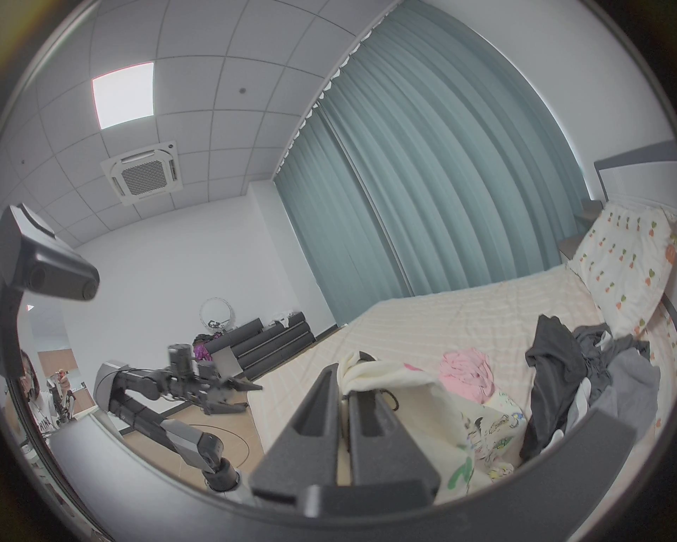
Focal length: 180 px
(1) Would the point at (432, 250) be farther from the viewpoint than the point at (465, 320)?
Solution: Yep.
(2) Which one is more distant from the lens: the point at (293, 403) or the point at (242, 205)?
Solution: point at (242, 205)
(3) Where along the depth axis is the point at (201, 299), counting from the camera in centimetres?
Solution: 235
(4) Work out how far the point at (336, 202) is from the camera's viewpoint. Use centimetres.
Solution: 213
(5) how far away is the point at (230, 311) from the camera in this shot
Use centimetres.
Solution: 254
(6) How much is the distance from the point at (242, 205) to the point at (293, 403) in centimetres?
Solution: 331
